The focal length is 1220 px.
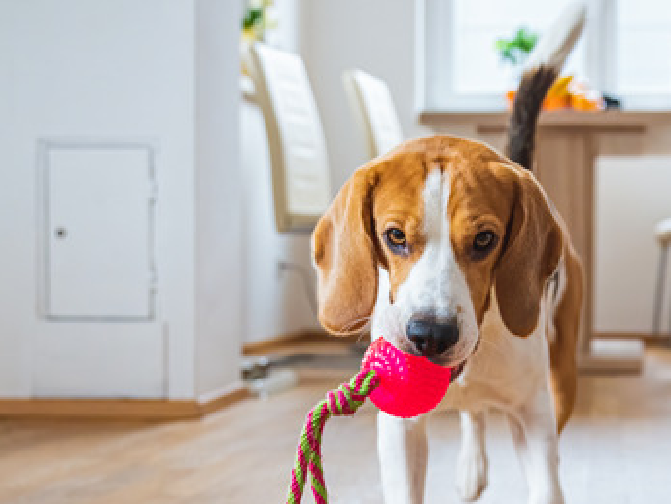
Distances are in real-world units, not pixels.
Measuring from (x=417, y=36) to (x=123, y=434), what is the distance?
145 inches

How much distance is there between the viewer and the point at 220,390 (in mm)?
3340

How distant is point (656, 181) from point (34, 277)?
11.6ft

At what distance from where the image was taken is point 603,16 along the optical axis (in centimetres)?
596

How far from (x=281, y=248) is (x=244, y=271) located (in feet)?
2.66

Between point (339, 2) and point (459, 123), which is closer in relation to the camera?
point (459, 123)

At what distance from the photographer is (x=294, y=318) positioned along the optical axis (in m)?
6.02

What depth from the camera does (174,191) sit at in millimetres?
3094

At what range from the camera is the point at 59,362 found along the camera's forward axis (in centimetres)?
314

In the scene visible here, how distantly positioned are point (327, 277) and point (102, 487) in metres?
1.01

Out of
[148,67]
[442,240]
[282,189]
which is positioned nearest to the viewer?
[442,240]

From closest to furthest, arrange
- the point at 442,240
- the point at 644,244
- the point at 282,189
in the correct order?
the point at 442,240
the point at 282,189
the point at 644,244

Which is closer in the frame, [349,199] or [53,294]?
[349,199]

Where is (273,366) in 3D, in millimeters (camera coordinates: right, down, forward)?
(-213, 399, 4273)

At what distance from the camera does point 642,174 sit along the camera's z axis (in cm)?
579

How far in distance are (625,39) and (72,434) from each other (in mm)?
4002

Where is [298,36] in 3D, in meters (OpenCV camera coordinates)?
(-0.17, -1.04, 5.99)

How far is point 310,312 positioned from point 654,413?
3123 millimetres

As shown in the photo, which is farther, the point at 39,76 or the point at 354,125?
the point at 354,125

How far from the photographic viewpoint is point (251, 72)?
4182mm

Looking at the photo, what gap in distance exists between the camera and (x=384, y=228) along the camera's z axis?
1.24 metres

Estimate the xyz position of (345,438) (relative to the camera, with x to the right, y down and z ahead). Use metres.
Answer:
(0.02, 0.42, 2.75)

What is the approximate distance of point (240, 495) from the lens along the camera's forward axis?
2119 millimetres
